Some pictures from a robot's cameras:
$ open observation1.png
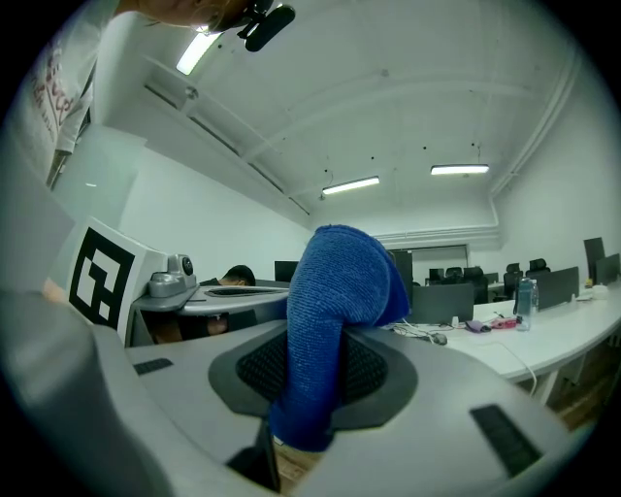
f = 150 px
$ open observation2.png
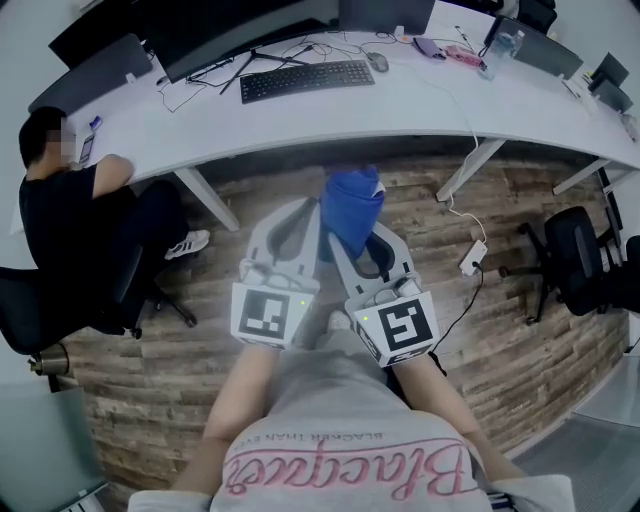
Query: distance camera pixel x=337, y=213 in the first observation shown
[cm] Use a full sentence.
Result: The camera is separated from pixel x=337, y=213 in the first observation shown by 444 centimeters.
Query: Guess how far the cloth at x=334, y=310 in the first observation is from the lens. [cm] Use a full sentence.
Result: The distance from the camera to the cloth at x=334, y=310 in the first observation is 8 centimeters.
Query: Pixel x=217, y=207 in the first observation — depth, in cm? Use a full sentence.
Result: The distance between the lens and pixel x=217, y=207 in the first observation is 221 centimeters.
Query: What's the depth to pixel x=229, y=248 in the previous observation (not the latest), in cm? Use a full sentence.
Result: The camera sees pixel x=229, y=248 in the previous observation (not the latest) at a depth of 234 centimeters.
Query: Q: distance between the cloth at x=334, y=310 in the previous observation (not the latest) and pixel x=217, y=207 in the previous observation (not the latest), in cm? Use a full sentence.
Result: A straight line from the cloth at x=334, y=310 in the previous observation (not the latest) to pixel x=217, y=207 in the previous observation (not the latest) would be 279 centimeters long.
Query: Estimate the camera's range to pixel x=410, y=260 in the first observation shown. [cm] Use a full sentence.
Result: In camera coordinates, pixel x=410, y=260 in the first observation shown has a depth of 73 centimeters.
